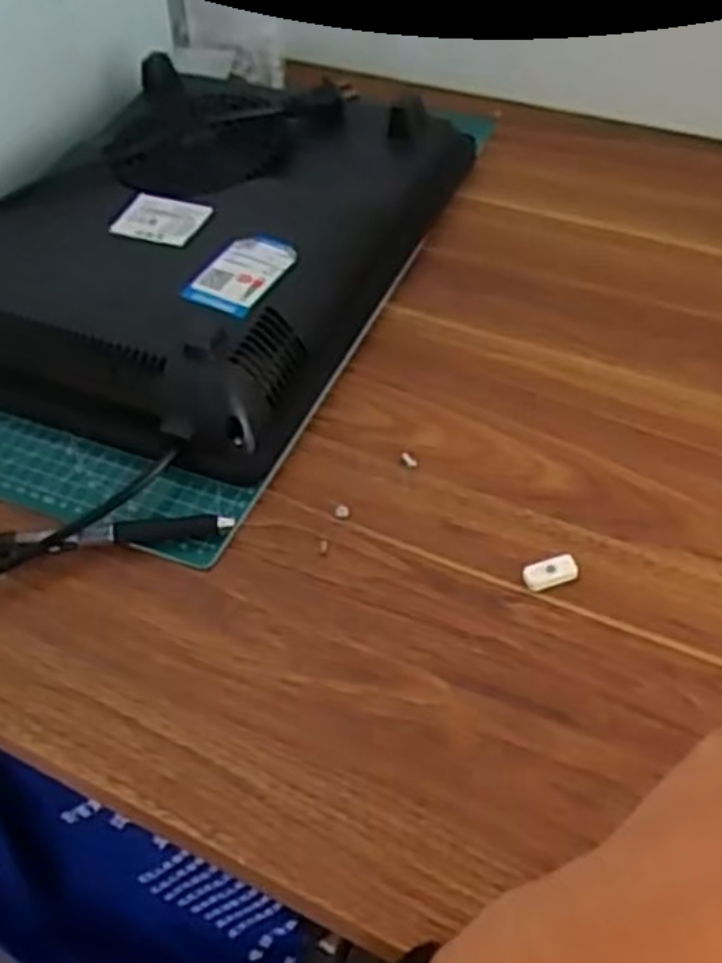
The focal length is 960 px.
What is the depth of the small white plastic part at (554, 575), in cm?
47.7
